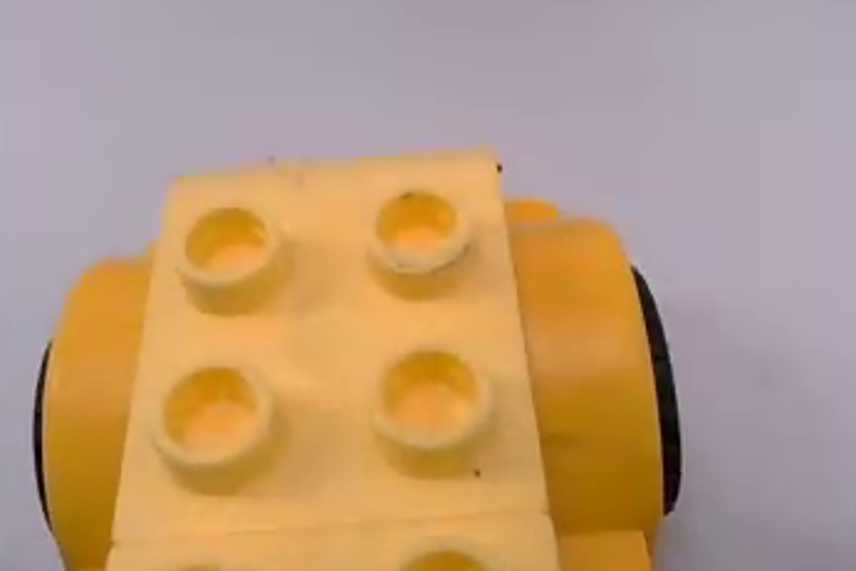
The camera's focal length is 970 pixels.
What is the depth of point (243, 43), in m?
0.168
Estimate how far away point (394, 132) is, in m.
0.149
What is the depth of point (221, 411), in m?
0.074
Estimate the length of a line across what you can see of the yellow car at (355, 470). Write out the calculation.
Physical size ≈ 5.7 cm
Edge pixels: (43, 470), (679, 470)
Apparent size = 679 - 43 = 636 px
